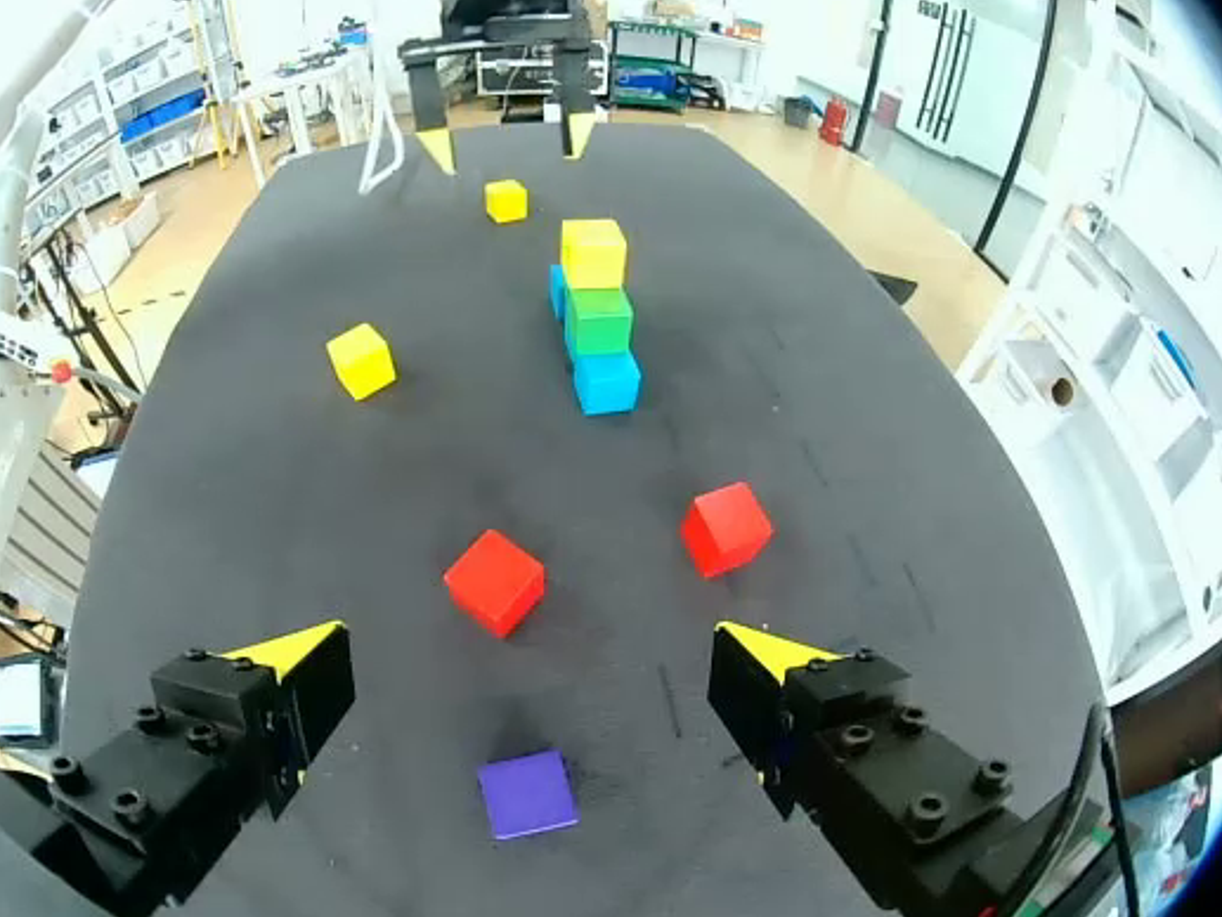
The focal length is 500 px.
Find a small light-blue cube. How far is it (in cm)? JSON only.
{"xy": [606, 379], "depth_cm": 27.0}
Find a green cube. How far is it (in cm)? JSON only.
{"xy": [599, 313], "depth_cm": 25.7}
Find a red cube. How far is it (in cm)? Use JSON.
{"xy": [495, 580], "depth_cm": 19.8}
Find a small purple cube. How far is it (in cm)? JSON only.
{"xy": [525, 790], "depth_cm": 14.7}
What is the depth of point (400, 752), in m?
0.179
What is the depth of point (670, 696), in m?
0.197
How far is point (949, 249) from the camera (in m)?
2.179
